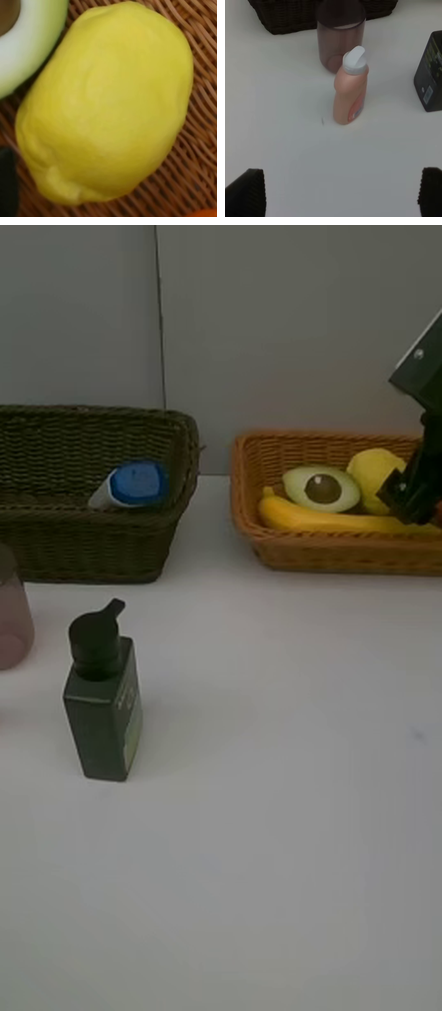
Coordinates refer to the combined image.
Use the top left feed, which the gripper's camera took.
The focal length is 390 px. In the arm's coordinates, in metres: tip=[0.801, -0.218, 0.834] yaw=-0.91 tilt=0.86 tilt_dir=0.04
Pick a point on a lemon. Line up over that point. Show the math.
Lemon: pixel (106, 101)
Where the gripper would land: (137, 166)
Offset right in the image ≈ -0.013 m
Offset up in the image ≈ 0.021 m
Image right, in the arm's axes = (cos(yaw), sin(yaw)) = (cos(-0.91), sin(-0.91)) = (0.614, -0.790)
Image up, in the arm's axes = (-sin(yaw), cos(yaw)) = (0.790, 0.614)
Move = offset right × image right + offset up × image up = -0.013 × (0.614, -0.790) + 0.021 × (0.790, 0.614) = (0.009, 0.023) m
Goal = tip + move = (0.801, -0.218) + (0.009, 0.023) = (0.810, -0.195) m
Distance to move = √(0.009² + 0.023²) = 0.025 m
Lined up to begin with (within 0.02 m)? 0.025 ≥ 0.02, so no
